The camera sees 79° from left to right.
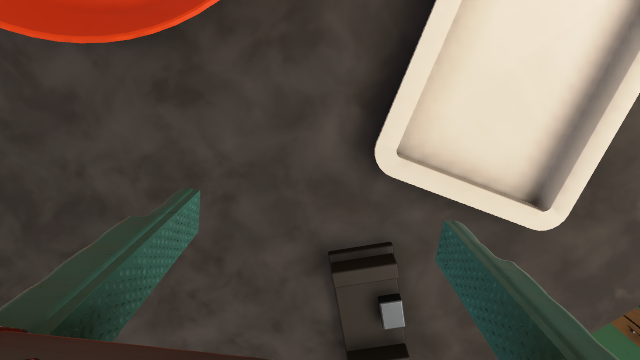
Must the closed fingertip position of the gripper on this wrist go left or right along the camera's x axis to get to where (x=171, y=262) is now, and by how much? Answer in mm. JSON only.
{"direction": "left", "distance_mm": 64}

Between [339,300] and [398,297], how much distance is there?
57 millimetres

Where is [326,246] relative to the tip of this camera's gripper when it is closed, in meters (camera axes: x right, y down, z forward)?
(0.006, 0.039, 0.164)

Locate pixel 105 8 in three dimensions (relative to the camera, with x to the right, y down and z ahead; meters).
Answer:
(-0.161, -0.128, 0.289)

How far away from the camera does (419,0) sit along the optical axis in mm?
313

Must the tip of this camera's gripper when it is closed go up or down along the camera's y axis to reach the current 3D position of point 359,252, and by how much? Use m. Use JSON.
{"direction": "down", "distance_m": 0.043}

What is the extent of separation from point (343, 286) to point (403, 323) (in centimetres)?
7.3

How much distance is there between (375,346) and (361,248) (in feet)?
0.35

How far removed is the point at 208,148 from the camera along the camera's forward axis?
346mm

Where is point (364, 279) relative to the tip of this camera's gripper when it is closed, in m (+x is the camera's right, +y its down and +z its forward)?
(0.039, 0.064, 0.138)

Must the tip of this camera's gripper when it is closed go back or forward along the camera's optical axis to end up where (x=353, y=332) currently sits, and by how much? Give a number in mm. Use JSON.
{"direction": "forward", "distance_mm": 178}

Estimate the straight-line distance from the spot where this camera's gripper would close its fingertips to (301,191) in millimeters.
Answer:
151

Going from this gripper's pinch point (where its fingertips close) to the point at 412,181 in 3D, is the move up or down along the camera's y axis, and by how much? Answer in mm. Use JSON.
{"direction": "up", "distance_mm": 23}

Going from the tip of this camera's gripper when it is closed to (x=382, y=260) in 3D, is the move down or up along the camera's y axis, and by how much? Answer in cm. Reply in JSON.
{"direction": "down", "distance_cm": 4.8}

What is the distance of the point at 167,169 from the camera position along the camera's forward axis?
351mm

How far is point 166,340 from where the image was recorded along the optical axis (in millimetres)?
400

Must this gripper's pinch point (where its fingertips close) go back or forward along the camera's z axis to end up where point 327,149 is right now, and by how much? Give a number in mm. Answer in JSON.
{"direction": "forward", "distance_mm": 139}

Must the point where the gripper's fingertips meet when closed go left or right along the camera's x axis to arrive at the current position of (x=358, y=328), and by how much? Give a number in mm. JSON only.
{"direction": "right", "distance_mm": 38}

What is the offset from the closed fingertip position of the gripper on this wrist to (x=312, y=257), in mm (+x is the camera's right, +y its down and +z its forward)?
(-8, 51, 167)

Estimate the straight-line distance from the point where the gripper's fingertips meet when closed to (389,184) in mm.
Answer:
162
